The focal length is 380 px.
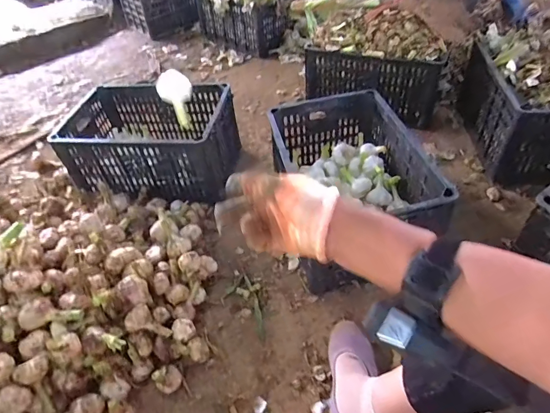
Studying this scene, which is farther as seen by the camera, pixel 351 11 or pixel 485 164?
pixel 351 11

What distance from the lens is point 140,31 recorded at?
2164 millimetres

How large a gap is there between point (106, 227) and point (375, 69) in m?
0.927

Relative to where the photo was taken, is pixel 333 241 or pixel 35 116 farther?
pixel 35 116

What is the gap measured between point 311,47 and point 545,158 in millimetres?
757

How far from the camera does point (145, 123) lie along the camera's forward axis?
4.181ft

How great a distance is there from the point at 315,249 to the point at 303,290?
0.532 metres

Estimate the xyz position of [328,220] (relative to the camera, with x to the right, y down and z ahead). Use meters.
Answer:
(0.050, 0.013, 0.357)

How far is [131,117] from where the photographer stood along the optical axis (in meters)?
1.254

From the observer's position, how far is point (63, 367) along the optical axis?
0.683 meters

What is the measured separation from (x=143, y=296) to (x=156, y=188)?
1.306 feet

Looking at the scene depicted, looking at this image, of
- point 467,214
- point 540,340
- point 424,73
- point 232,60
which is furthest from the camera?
point 232,60

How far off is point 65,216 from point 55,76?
3.563 ft

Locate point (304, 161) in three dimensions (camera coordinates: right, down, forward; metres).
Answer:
(0.088, -0.132, 1.119)

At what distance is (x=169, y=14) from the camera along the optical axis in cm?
202.2

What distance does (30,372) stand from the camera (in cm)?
64.2

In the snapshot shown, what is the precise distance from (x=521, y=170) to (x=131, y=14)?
2.075 meters

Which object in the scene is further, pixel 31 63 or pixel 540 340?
pixel 31 63

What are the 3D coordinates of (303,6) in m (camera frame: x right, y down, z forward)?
(0.104, -0.734, 1.395)

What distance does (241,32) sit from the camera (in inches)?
70.92

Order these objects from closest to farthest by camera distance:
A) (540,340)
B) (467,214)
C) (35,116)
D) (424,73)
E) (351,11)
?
(540,340), (467,214), (424,73), (351,11), (35,116)

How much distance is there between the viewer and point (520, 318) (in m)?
0.271

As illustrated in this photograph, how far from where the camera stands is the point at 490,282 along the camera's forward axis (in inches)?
11.40
